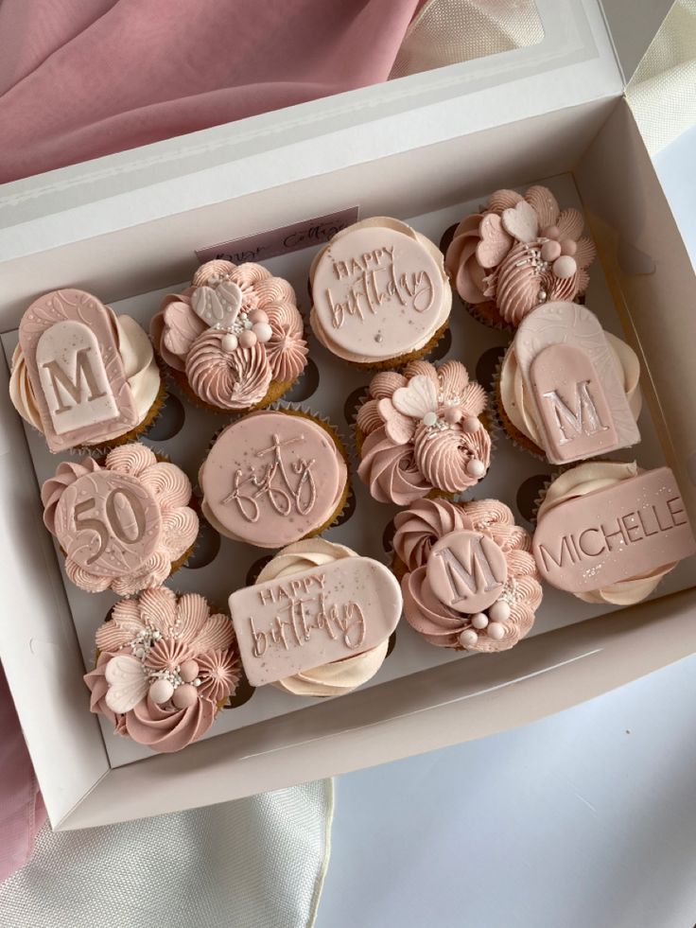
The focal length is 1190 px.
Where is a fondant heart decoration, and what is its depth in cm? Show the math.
Location: (125, 683)
Edges: (122, 713), (126, 655)
Apparent span = sqrt((126 - 122)^2 + (713 - 655)^2) = 58 px
Real span ≈ 2.6 cm
Distance from the camera = focal length * real span / apparent span = 1190 * 2.6 / 58 = 53.3 cm
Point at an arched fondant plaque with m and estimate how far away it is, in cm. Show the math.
Location: (76, 369)
Edges: (55, 291), (95, 443)
Apparent span = sqrt((95 - 55)^2 + (443 - 291)^2) = 157 px
Real span ≈ 7.1 cm
Distance from the camera = focal length * real span / apparent span = 1190 * 7.1 / 157 = 53.8 cm
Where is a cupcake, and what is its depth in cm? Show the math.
Location: (317, 620)
Edges: (241, 656), (396, 582)
Apparent span = sqrt((396 - 241)^2 + (656 - 582)^2) = 172 px
Real span ≈ 7.7 cm
Distance from the camera = focal length * real span / apparent span = 1190 * 7.7 / 172 = 53.3 cm
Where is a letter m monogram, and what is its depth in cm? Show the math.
Location: (468, 571)
Edges: (459, 546), (477, 595)
Apparent span = sqrt((477 - 459)^2 + (595 - 546)^2) = 52 px
Real span ≈ 2.4 cm
Distance from the camera = focal length * real span / apparent span = 1190 * 2.4 / 52 = 54.9 cm
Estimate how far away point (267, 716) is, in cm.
57.2
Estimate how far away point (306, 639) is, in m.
0.531
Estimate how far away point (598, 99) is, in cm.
51.3
